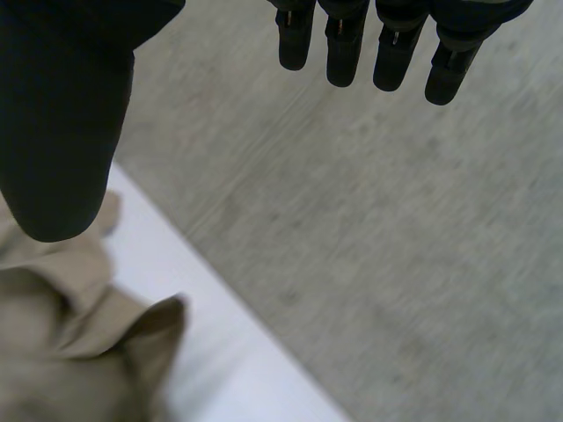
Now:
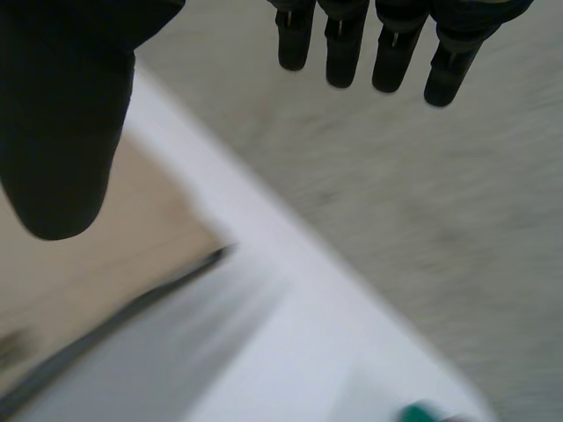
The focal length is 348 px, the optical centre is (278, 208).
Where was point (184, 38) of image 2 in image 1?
[156, 128]
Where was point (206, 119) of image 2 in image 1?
[170, 208]
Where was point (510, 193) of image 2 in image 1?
[476, 303]
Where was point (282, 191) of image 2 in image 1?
[245, 288]
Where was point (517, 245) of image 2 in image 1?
[487, 359]
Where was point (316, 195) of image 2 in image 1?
[280, 295]
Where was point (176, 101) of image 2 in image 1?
[141, 188]
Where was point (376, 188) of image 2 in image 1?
[342, 291]
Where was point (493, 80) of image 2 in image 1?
[453, 192]
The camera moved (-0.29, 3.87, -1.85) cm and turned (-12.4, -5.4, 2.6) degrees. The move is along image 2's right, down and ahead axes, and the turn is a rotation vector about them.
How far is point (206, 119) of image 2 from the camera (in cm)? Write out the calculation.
In image 1: (170, 208)
Lens distortion: small
Without the rotation = (170, 208) rotated by (12.4, 5.4, -2.6) degrees = (202, 137)
Shift in y = 137 - 119 = 18 px
Pixels from centre = 137 - 208 = -71 px
Depth = (focal length * move down - pixels from centre * move ahead) / shift = (348 * 3.87 - (-71) * (-1.85)) / 18 = (1346.76 - 131.35) / 18 = 1215.41 / 18 = 67.5 cm
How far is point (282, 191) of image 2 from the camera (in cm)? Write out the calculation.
In image 1: (245, 288)
Lens distortion: small
Without the rotation = (245, 288) rotated by (12.4, 5.4, -2.6) degrees = (280, 212)
Shift in y = 212 - 191 = 21 px
Pixels from centre = 212 - 208 = 4 px
Depth = (focal length * move down - pixels from centre * move ahead) / shift = (348 * 3.87 - 4 * (-1.85)) / 21 = (1346.76 - (-7.4)) / 21 = 1354.16 / 21 = 64.5 cm
